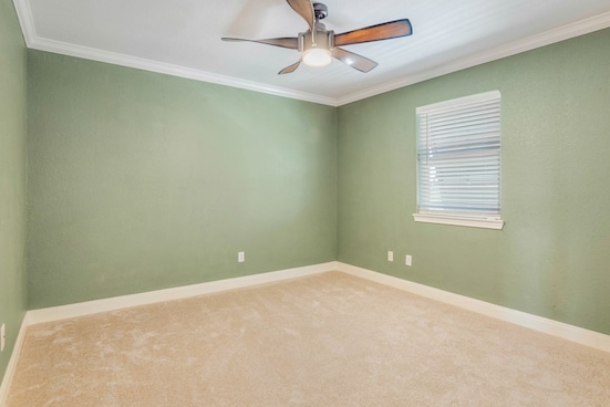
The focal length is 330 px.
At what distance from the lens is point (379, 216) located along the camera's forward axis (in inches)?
169

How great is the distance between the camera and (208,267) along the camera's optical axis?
153 inches

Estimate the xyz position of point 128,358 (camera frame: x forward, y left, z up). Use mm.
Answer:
(2398, 1233, -1089)

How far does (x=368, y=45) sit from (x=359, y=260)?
2.75 meters

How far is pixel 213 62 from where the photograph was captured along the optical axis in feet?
11.2

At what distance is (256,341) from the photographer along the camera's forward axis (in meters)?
2.66

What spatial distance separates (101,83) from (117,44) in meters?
0.45

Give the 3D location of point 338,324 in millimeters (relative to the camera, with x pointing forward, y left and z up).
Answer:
(2984, -297, -1071)

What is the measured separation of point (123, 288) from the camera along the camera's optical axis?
3.40m

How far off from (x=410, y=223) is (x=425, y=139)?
38.8 inches

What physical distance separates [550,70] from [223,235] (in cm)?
359

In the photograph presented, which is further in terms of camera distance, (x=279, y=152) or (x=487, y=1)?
(x=279, y=152)

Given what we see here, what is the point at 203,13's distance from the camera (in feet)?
8.04

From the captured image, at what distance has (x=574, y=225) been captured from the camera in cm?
264

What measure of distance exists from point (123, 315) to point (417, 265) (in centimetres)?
307

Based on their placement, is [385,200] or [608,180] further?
[385,200]

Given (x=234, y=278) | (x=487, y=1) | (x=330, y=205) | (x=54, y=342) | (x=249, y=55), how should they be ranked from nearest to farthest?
(x=487, y=1), (x=54, y=342), (x=249, y=55), (x=234, y=278), (x=330, y=205)

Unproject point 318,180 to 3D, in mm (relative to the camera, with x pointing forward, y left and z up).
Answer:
(4751, -193, 328)

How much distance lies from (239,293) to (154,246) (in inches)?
41.6

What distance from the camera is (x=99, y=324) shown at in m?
2.98

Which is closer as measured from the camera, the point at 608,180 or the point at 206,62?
the point at 608,180

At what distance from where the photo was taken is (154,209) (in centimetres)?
355

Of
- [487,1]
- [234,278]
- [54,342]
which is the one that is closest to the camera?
[487,1]
